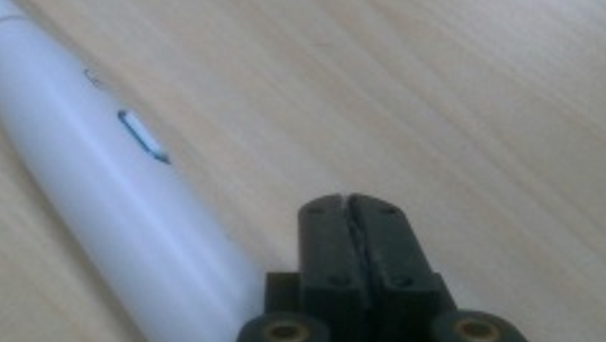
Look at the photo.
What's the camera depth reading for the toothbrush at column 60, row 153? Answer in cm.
Around 10.1 centimetres
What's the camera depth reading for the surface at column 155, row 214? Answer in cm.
Around 9.5 centimetres
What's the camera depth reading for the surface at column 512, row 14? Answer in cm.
Around 17.5 centimetres
